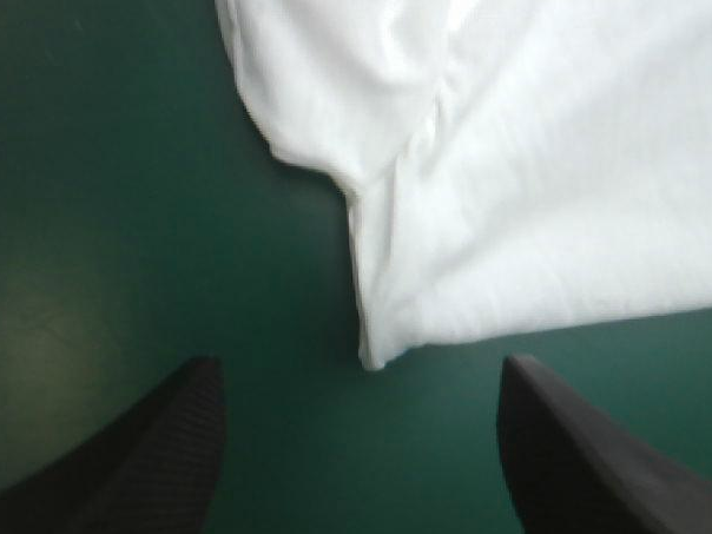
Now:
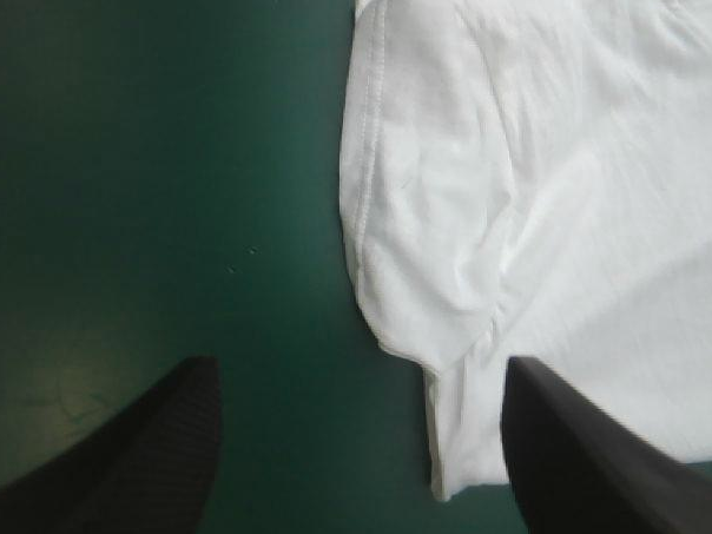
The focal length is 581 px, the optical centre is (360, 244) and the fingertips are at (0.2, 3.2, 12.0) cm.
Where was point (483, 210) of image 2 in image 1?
out of view
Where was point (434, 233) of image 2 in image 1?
out of view
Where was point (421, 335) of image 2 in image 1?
[331, 130]
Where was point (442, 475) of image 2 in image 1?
[368, 332]
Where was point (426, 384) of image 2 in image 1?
[347, 208]
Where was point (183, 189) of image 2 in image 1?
out of view
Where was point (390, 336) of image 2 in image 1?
[285, 134]
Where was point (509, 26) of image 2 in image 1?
out of view
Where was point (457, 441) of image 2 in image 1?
[386, 282]
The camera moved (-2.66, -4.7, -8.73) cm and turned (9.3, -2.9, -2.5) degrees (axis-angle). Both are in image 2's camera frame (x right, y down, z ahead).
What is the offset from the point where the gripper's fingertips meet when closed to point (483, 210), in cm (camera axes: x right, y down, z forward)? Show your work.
Same point in image 1: out of view, so can't triangulate
Depth by eye ~ 28.5 cm
Right of the camera = (x - centre x) * depth / focal length = (483 - 360) * 28.5 / 581 = 6.0 cm
Down from the camera = (y - centre y) * depth / focal length = (210 - 244) * 28.5 / 581 = -1.7 cm
From the fingertips = (right, down, depth) - fingertips = (6.0, -1.7, 28.5) - (0.2, 3.2, 12.0) = (5.8, -4.9, 16.5) cm
If I closed now, would that point be between the fingertips? no
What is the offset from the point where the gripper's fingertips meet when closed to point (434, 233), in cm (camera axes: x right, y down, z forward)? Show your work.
Same point in image 1: out of view, so can't triangulate
Depth by eye ~ 27.2 cm
Right of the camera = (x - centre x) * depth / focal length = (434 - 360) * 27.2 / 581 = 3.5 cm
Down from the camera = (y - centre y) * depth / focal length = (233 - 244) * 27.2 / 581 = -0.5 cm
From the fingertips = (right, down, depth) - fingertips = (3.5, -0.5, 27.2) - (0.2, 3.2, 12.0) = (3.3, -3.7, 15.2) cm
If I closed now, would that point be between the fingertips? no
